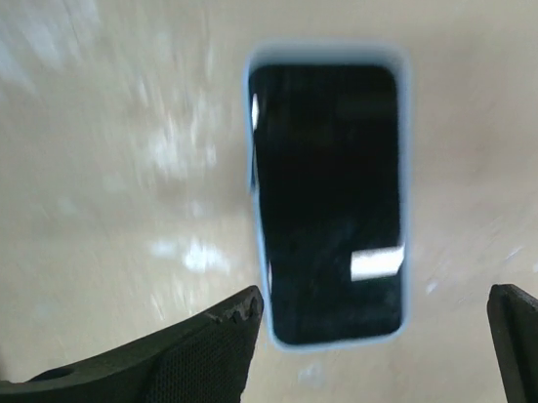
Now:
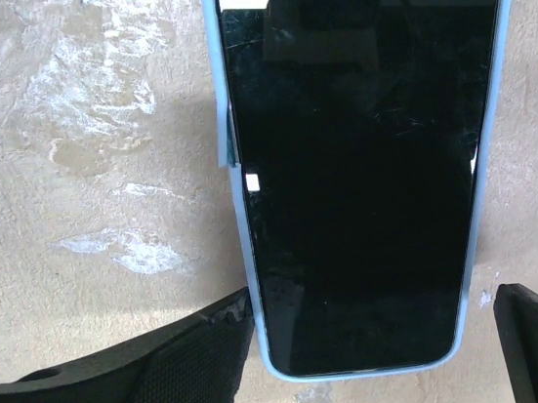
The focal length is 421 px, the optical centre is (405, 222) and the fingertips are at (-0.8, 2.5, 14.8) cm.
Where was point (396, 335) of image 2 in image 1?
[368, 307]
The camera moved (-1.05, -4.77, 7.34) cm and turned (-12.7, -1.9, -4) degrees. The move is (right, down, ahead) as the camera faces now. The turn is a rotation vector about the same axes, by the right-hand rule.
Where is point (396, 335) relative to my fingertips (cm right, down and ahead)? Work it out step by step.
Same point in image 1: (368, 307)
Lens distortion: small
With the camera's turn undone = (368, 307) rotated by (12.7, 1.9, 4) degrees = (380, 210)
Shift in y = 210 - 335 = -125 px
Pixels from centre = 210 - 222 = -12 px
Depth = (focal length * move down - pixels from centre * move ahead) / shift = (421 * (-4.77) - (-12) * 7.34) / (-125) = (-2008.17 - (-88.08)) / (-125) = -1920.09 / (-125) = 15.4 cm
Right of the camera = (x - centre x) * depth / focal length = (396 - 405) * 15.4 / 421 = -0.3 cm
Down from the camera = (y - centre y) * depth / focal length = (335 - 222) * 15.4 / 421 = 4.1 cm
Offset = (right, down, depth) - fingertips = (-0.3, 4.1, 15.4) - (-0.8, 2.5, 14.8) = (0.5, 1.6, 0.6) cm
If I closed now, would that point be between the fingertips? maybe
